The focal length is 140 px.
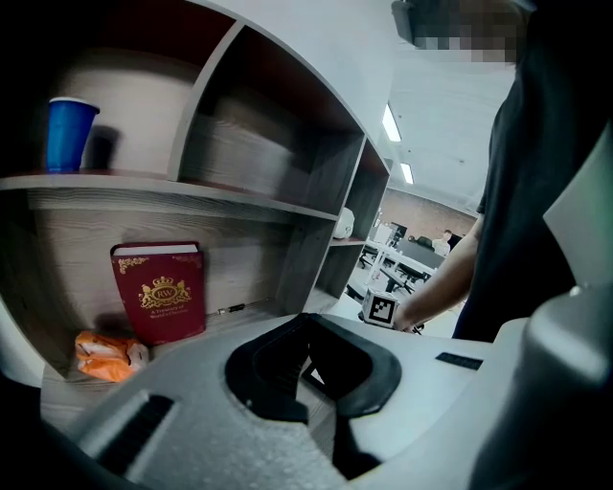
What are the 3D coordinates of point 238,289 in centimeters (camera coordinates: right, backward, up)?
(-19.3, -38.2, -13.4)

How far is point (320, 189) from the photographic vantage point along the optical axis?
0.364 metres

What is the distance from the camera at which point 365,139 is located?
27.9 centimetres

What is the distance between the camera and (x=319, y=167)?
0.365 m

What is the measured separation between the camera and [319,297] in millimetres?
584

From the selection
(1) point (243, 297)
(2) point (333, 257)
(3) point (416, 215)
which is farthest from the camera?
(3) point (416, 215)

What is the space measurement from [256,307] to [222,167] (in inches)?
15.89

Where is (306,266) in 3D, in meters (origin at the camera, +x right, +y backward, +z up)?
(0.000, -0.400, -0.066)

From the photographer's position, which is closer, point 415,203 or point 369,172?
point 369,172

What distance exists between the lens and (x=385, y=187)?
1.562 ft

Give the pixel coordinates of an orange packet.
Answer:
[107,353]

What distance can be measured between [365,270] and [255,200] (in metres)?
3.316

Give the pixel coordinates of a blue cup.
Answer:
(70, 134)

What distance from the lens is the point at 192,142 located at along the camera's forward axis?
0.589ft

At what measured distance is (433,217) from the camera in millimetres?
3583

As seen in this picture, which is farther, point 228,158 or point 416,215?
point 416,215

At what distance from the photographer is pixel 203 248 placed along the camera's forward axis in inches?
10.71

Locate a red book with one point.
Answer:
(158, 292)

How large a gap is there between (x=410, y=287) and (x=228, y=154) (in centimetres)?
332.7

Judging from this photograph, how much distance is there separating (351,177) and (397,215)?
4923 millimetres
